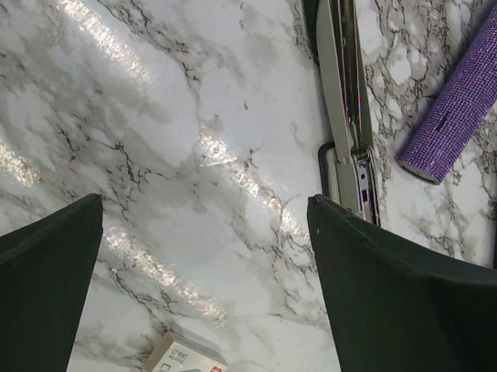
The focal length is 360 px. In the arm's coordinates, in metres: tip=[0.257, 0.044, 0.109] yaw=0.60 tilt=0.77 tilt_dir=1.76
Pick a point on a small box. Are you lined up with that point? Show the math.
Small box: pixel (176, 354)
Spot straight below the gripper: (158, 161)
Gap right in the picture: about 0.005 m
Gap up in the picture: about -0.139 m
Picture right, in the arm's axes = (cos(yaw), sin(yaw)) = (cos(0.60), sin(0.60)) = (0.825, 0.565)
Picture up, in the arm's axes = (-sin(yaw), cos(yaw)) = (-0.565, 0.825)
Move = gap right * picture right + gap up * picture up = 0.005 * (0.825, 0.565) + (-0.139) * (-0.565, 0.825) = (0.083, -0.112) m
Target = tip + move = (0.257, 0.044) + (0.083, -0.112) = (0.340, -0.068) m
Length of the move = sqrt(0.083^2 + (-0.112)^2) = 0.139 m
Lined up (within 0.02 m)? 0.139 >= 0.02, so no
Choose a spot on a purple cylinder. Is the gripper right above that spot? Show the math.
Purple cylinder: pixel (481, 76)
Spot straight below the gripper: (158, 161)
Gap right in the picture: about 0.252 m
Gap up in the picture: about 0.057 m
Picture right, in the arm's axes = (cos(yaw), sin(yaw)) = (cos(0.60), sin(0.60)) = (0.825, 0.565)
Picture up, in the arm's axes = (-sin(yaw), cos(yaw)) = (-0.565, 0.825)
Move = gap right * picture right + gap up * picture up = 0.252 * (0.825, 0.565) + 0.057 * (-0.565, 0.825) = (0.176, 0.189) m
Target = tip + move = (0.257, 0.044) + (0.176, 0.189) = (0.433, 0.233) m
Length of the move = sqrt(0.176^2 + 0.189^2) = 0.258 m
Lined up (within 0.02 m)? 0.258 >= 0.02, so no
